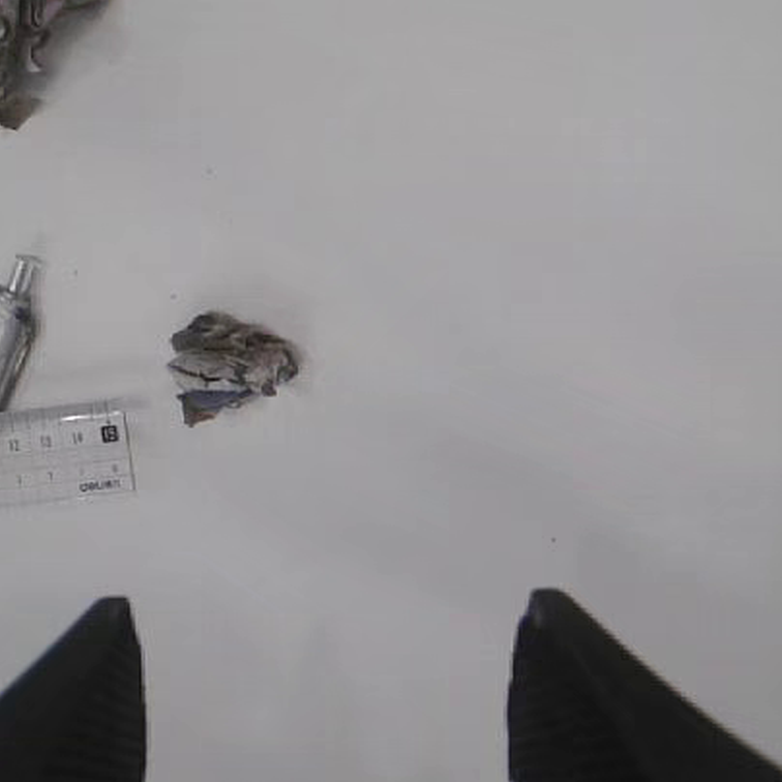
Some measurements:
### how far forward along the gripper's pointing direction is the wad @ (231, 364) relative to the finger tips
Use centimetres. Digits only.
15.7

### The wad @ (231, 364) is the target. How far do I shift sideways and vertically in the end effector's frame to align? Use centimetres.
left: 2.3, then down: 2.5

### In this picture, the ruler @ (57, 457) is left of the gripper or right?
left

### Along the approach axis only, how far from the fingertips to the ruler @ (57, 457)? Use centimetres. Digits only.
16.4

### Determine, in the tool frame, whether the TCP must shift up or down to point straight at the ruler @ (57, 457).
down

